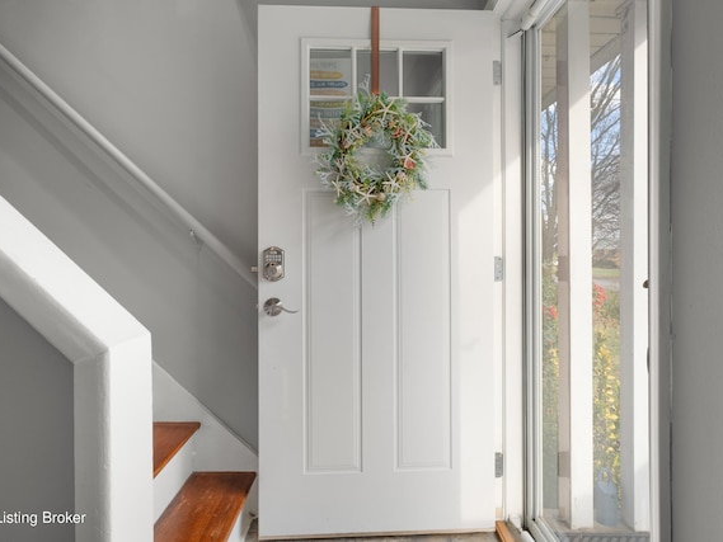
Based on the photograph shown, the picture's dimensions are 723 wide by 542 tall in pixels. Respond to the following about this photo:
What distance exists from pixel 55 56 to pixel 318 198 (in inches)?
52.3

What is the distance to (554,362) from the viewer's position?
1717mm

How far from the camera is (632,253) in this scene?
1235 millimetres

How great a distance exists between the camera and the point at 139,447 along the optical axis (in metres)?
0.90

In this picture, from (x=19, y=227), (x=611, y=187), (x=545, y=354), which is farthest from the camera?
(x=545, y=354)

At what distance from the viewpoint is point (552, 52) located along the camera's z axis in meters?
1.73

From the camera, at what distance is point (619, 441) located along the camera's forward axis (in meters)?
1.30

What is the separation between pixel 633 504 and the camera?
4.10 feet

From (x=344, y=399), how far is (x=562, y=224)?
3.20 ft

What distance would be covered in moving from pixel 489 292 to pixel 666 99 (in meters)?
1.05

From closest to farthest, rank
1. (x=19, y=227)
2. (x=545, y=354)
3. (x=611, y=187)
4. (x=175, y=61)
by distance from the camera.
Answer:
(x=19, y=227) → (x=611, y=187) → (x=545, y=354) → (x=175, y=61)

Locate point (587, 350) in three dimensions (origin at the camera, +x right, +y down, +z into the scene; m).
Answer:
(0.64, 0.23, 1.46)

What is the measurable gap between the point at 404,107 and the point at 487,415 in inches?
46.6

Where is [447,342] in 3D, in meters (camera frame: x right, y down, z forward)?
(0.32, 0.27, 1.94)

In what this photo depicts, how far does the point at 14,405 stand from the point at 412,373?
1.33 meters

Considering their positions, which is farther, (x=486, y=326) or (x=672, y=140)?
(x=486, y=326)

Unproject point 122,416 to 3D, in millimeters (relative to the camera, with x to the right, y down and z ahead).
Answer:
(-399, 244, 849)

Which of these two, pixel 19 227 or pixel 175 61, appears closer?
pixel 19 227

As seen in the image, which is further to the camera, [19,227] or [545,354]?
[545,354]

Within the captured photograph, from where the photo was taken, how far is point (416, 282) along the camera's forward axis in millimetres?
1933

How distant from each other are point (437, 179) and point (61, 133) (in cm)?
161

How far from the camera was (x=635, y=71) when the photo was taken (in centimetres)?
120

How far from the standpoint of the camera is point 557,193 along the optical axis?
1662 mm
